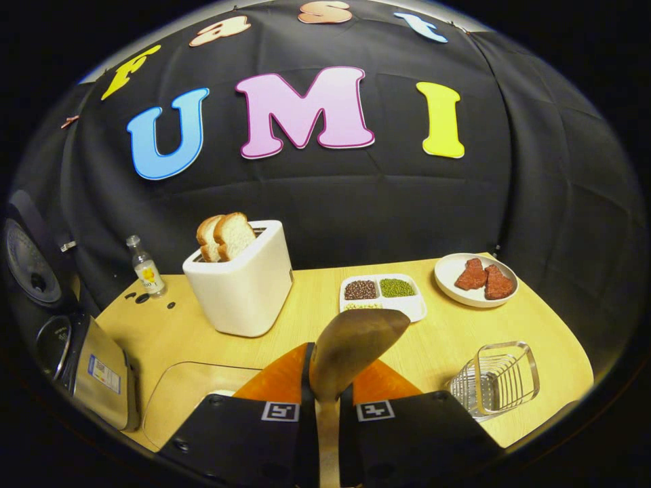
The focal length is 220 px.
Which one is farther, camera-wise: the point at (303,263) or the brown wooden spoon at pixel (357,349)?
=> The point at (303,263)
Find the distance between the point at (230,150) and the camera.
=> 50.0 cm
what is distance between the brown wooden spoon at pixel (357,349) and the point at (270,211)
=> 55.8 cm
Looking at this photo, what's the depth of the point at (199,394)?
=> 20.5 cm
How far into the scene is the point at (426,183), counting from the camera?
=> 58.6 cm
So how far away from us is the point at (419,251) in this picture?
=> 67.4 cm
